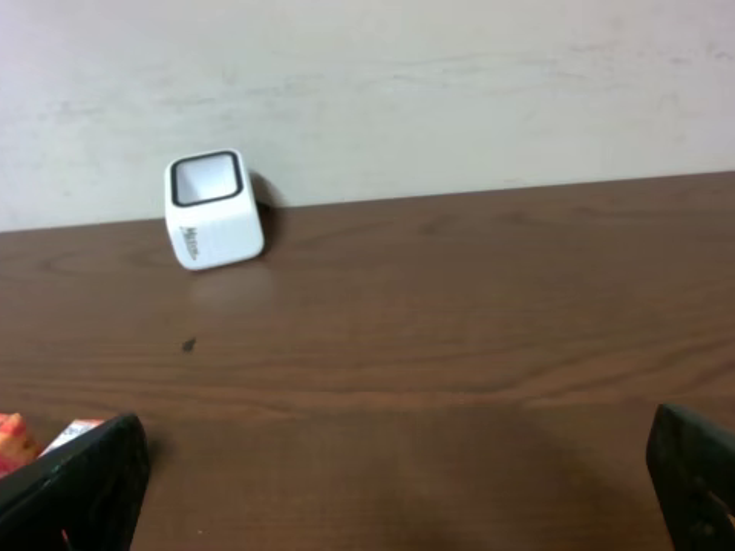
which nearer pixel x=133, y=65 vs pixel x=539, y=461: pixel x=539, y=461
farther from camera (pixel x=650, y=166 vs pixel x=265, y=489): pixel x=650, y=166
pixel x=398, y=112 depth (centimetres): 55.4
